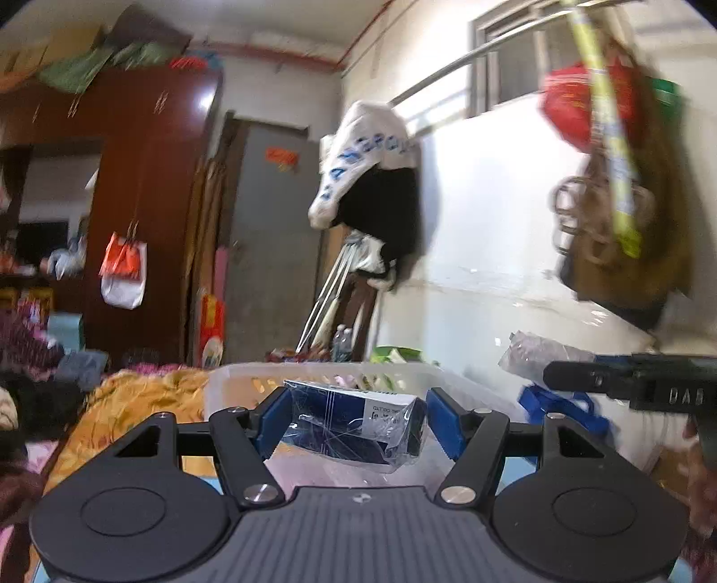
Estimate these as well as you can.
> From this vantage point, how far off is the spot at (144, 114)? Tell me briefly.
Somewhere near 1.68m.
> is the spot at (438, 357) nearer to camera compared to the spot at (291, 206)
Yes.
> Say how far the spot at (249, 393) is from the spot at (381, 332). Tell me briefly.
Around 1.35m, point to point.
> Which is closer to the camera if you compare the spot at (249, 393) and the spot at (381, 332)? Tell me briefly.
Should be the spot at (249, 393).
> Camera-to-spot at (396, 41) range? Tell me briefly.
About 1.63m from the camera.
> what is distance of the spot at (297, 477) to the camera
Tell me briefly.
Somewhere near 0.20m.
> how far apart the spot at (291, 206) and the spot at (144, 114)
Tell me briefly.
Looks like 1.45m.
